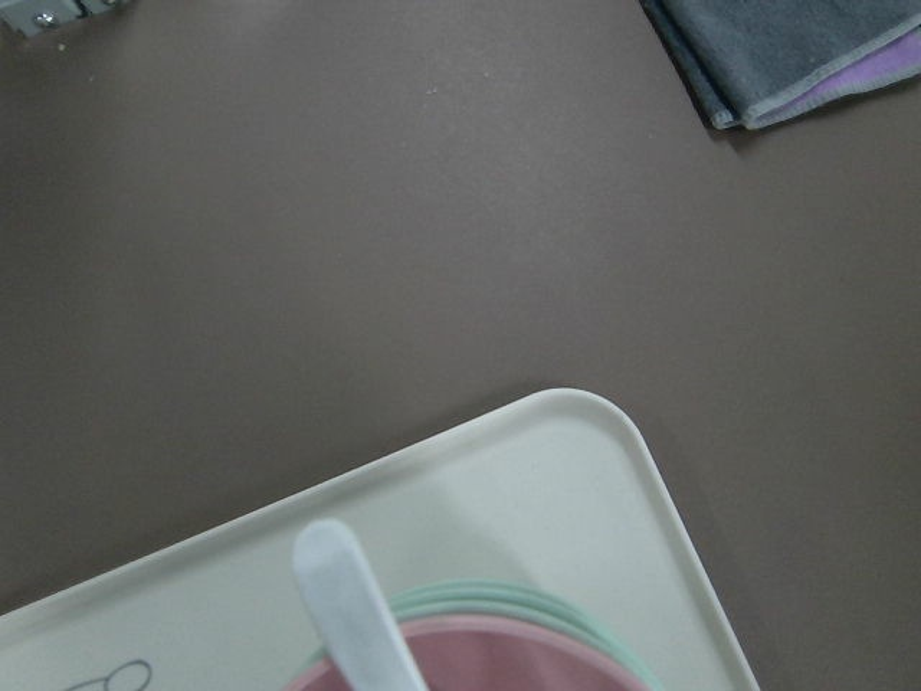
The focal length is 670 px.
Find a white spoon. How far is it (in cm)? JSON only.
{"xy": [340, 590], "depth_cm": 22.3}
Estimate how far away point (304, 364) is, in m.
0.294
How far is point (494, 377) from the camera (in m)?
0.291
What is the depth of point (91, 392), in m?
0.293
